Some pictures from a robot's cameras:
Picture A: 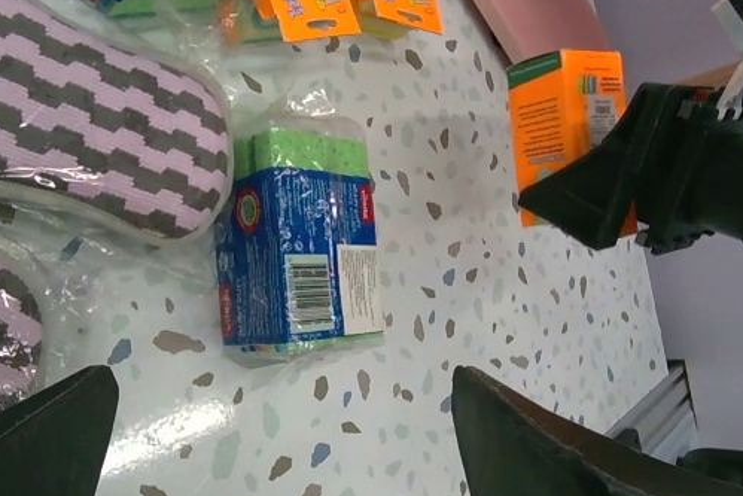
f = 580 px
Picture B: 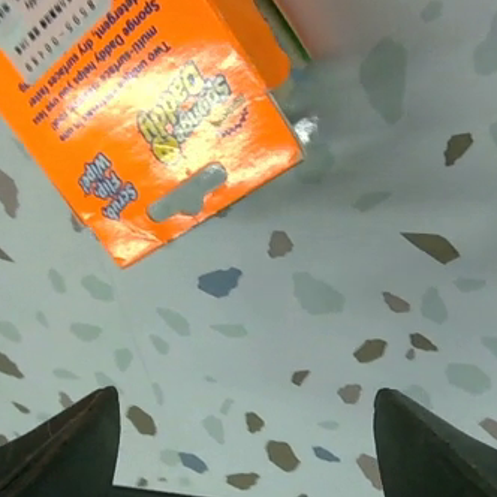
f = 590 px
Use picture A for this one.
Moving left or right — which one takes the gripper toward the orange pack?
Right.
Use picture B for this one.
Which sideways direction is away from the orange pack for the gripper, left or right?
Right.
